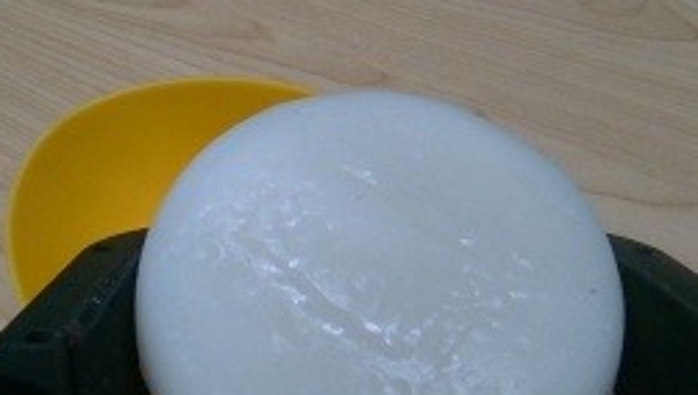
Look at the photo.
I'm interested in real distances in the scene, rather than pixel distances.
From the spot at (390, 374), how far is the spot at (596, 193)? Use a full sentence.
The spot at (390, 374) and the spot at (596, 193) sit about 126 mm from each other.

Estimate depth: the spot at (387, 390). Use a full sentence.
The distance from the camera to the spot at (387, 390) comes out to 67 mm.

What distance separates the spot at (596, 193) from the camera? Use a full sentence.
The distance between the lens and the spot at (596, 193) is 174 mm.

